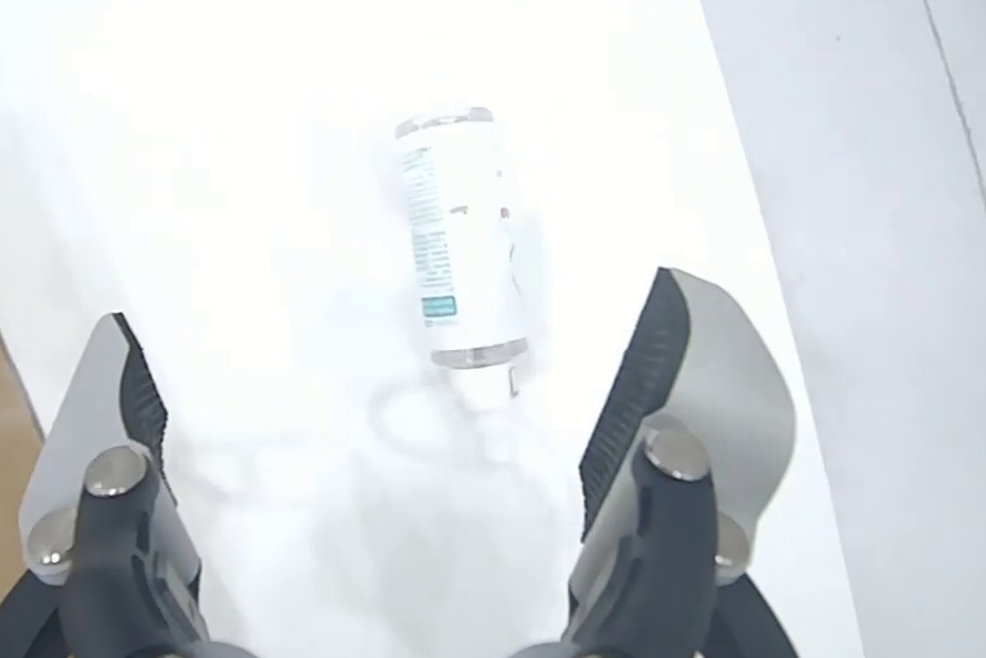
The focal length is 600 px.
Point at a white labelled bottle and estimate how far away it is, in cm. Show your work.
Pixel: (454, 171)
Edge pixels: (445, 113), (486, 408)
Size in the image = √((486 − 445)² + (408 − 113)²) = 298 px
True size ≈ 11.2 cm
Depth = focal length × true size / size in the image = 600 × 11.2 / 298 = 22.6 cm
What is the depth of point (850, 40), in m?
0.782
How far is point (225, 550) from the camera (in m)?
0.288
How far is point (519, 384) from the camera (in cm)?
25.8
